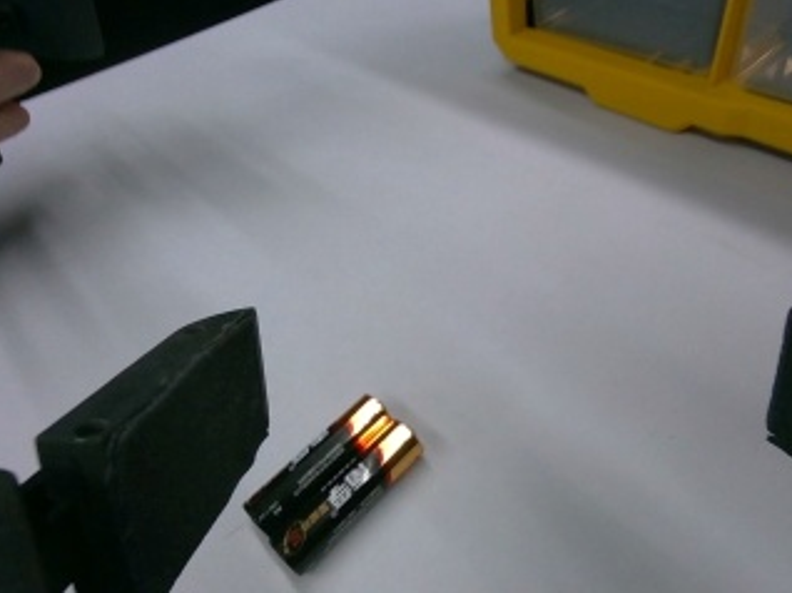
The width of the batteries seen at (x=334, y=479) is 0.024 metres.
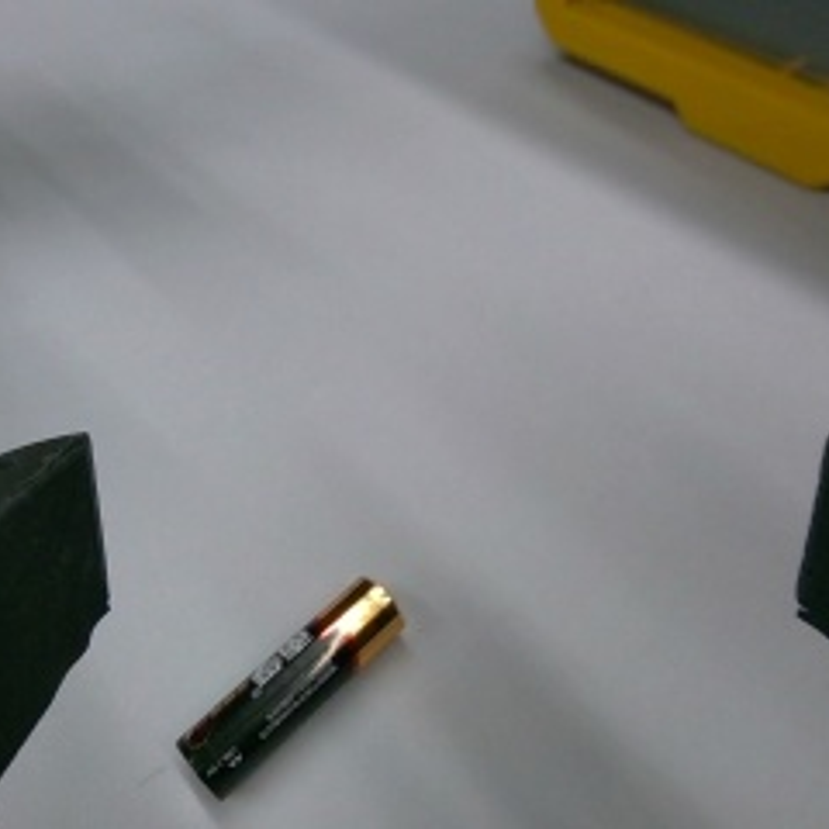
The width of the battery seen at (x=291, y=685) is 0.011 metres.
